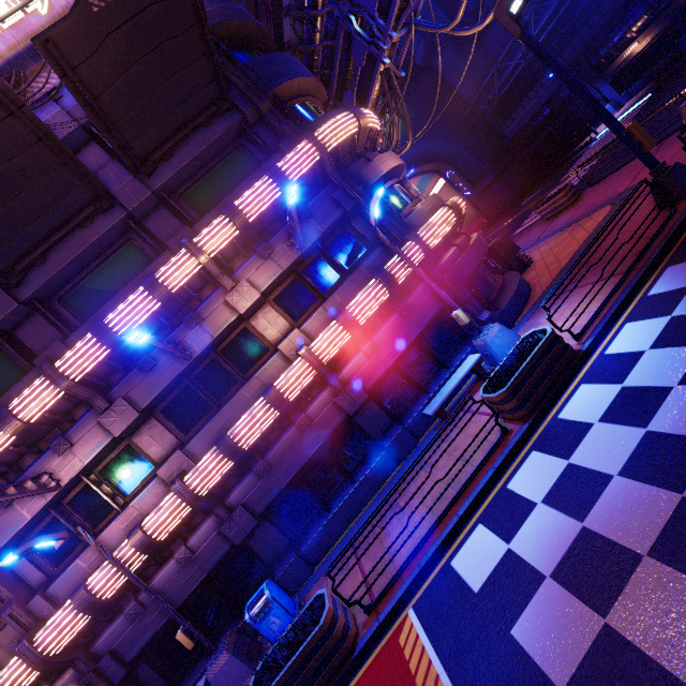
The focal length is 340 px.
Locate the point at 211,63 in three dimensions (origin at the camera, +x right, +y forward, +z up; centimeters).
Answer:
(-391, 1022, 832)

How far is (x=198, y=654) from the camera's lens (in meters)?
10.2

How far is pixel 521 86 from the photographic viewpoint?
106 feet

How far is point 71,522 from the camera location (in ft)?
33.5

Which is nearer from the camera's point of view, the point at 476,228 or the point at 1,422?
the point at 1,422

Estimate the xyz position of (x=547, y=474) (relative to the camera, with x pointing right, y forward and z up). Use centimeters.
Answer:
(373, 627, -240)

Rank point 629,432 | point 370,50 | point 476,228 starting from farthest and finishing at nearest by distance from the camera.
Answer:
point 476,228 > point 370,50 > point 629,432

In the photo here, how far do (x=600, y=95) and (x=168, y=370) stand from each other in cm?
3906

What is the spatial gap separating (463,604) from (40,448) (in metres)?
11.5

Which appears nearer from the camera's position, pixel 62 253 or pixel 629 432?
pixel 629 432

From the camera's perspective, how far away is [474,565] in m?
6.05

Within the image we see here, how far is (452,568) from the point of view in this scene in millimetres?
6383

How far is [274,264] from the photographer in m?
11.2

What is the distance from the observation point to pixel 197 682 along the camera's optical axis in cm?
962

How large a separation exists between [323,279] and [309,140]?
14.4ft

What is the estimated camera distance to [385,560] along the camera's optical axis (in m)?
7.89

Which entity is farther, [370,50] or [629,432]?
[370,50]

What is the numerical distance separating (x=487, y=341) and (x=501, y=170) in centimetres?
3489

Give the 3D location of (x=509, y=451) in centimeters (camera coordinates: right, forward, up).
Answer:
(354, 728, -231)

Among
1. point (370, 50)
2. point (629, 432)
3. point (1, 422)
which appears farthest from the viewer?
point (370, 50)

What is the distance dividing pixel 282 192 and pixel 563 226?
1347 cm

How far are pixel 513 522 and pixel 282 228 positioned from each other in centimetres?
1010

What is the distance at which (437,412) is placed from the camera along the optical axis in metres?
10.2
